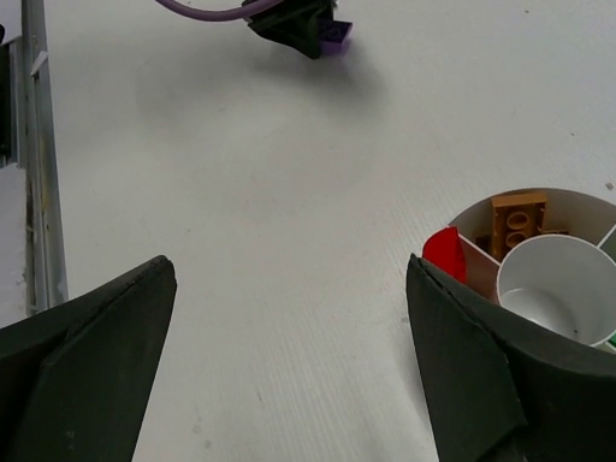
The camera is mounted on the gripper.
how much farther is the surface at <179, 226> compared to the surface at <48, 425>
Options: 15 inches | 24 inches
15 inches
Which one is closer to the lens, the surface at <88, 46> or the surface at <407, 46>, in this image?
Options: the surface at <407, 46> | the surface at <88, 46>
the surface at <407, 46>
How far does the camera sit from the surface at <142, 200>?
Options: 19 inches | 36 inches
19 inches
Camera distance of the surface at <402, 326>?
Options: 10 inches | 15 inches | 7 inches
15 inches
need distance the surface at <368, 349> to the surface at <48, 425>
Options: 6 inches | 12 inches
12 inches
Quick sanity check: the surface at <368, 349> more than 33 inches out from the camera?
Options: Yes | No
No
Estimate the distance that separates the surface at <407, 46> and the surface at <88, 46>.
Options: 35 inches | 17 inches
17 inches
